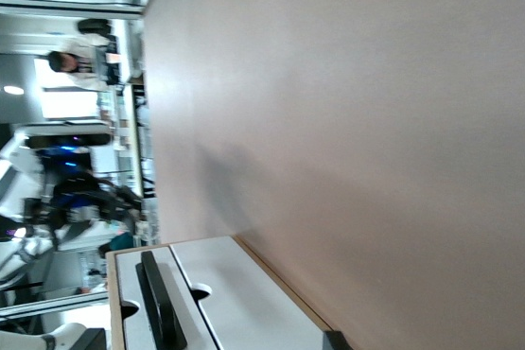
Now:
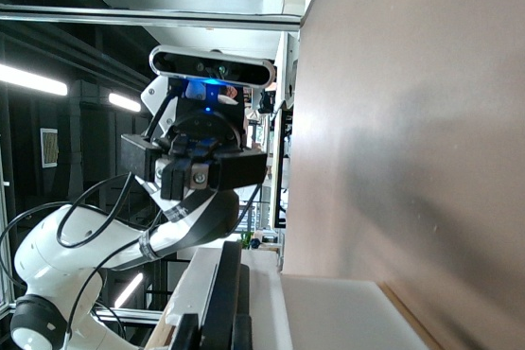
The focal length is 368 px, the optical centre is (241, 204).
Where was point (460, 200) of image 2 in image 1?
[264, 187]
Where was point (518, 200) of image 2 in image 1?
[282, 189]
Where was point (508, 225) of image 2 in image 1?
[281, 200]
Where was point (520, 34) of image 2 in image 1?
[275, 111]
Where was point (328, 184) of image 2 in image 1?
[190, 167]
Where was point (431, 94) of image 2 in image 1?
[245, 124]
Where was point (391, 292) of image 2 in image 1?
[239, 240]
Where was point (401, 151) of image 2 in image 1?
[235, 154]
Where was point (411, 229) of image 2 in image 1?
[245, 201]
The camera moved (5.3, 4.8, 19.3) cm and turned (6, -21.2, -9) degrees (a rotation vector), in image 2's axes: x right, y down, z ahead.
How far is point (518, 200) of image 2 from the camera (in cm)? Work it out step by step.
In image 1: (282, 189)
Lens distortion: small
With the camera's turn undone = (282, 189) rotated by (-6, 21.2, 9) degrees = (432, 248)
Parallax in x = 432 - 518 = -86 px
Pixels from centre = 432 - 241 = 191 px
Depth = (focal length * move right - pixels from centre * move ahead) / parallax = (368 * 5.3 - 191 * 19.3) / (-86) = (1950.4 - 3686.3) / (-86) = -1735.9 / (-86) = 20.2 cm
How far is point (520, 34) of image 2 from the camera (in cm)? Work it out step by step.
In image 1: (275, 111)
Lens distortion: small
With the camera's turn undone = (275, 111) rotated by (-6, 21.2, 9) degrees = (435, 161)
Parallax in y = 161 - 34 = 127 px
Pixels from centre = 161 - 204 = -43 px
Depth = (focal length * move down - pixels from centre * move ahead) / parallax = (368 * 4.8 - (-43) * 19.3) / 127 = (1766.4 - (-829.9)) / 127 = 2596.3 / 127 = 20.4 cm
